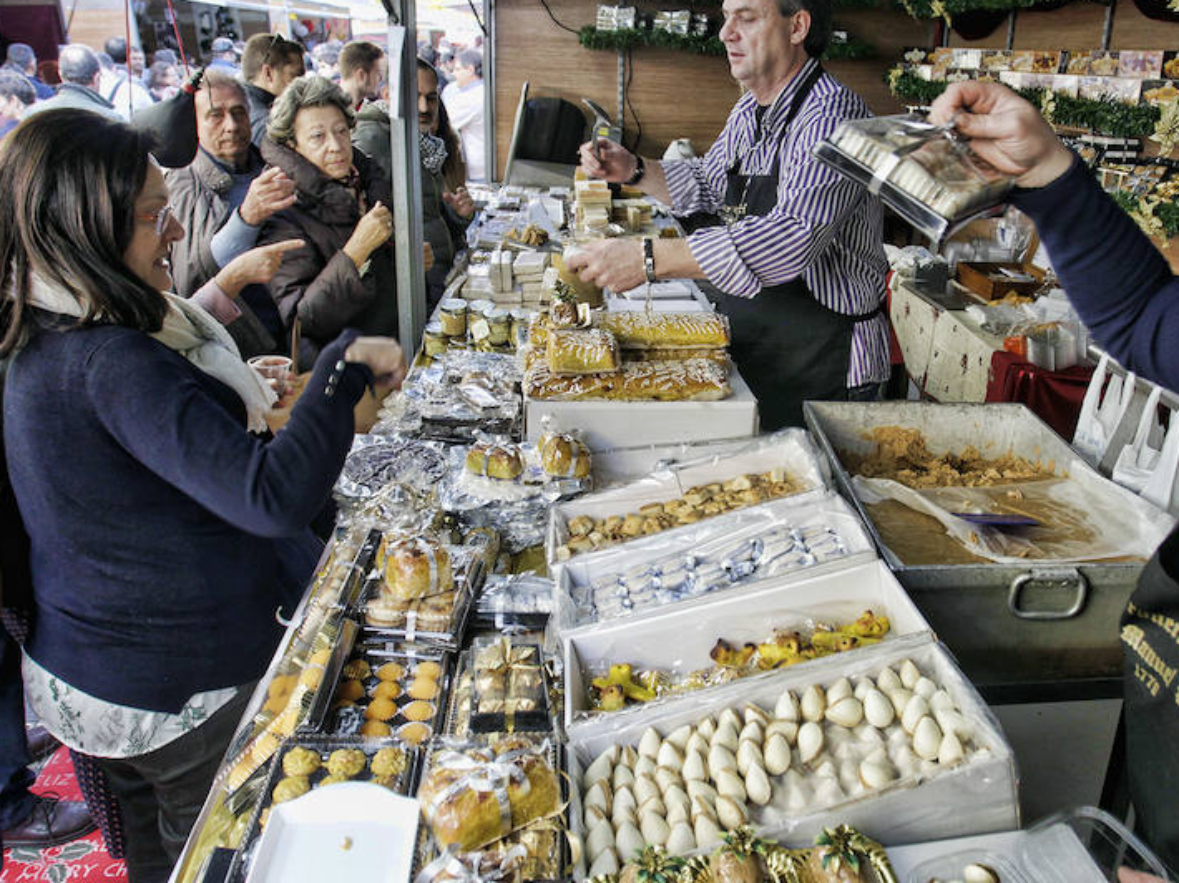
<question>ok so the white scarf and the green garland at (1139, 115), which one is further away from the camera in this shot</question>
<answer>green garland</answer>
<question>The white tray at (736, 626) nearer to the lens than the plastic bag at (1101, 410)? Return a boolean.</question>
<answer>True</answer>
<question>camera to the baked pastry at (633, 382) distance pls
Report lengths in meters. Just the number.</question>
<answer>1.96</answer>
<question>Please tell me whether the point at (864, 281) or the point at (484, 525) is farther from the camera.</question>
<answer>point at (864, 281)</answer>
<question>How far does the point at (821, 312) lie from the point of view of this shot? Report lengths in meters. Just the number.</question>
<answer>2.30</answer>
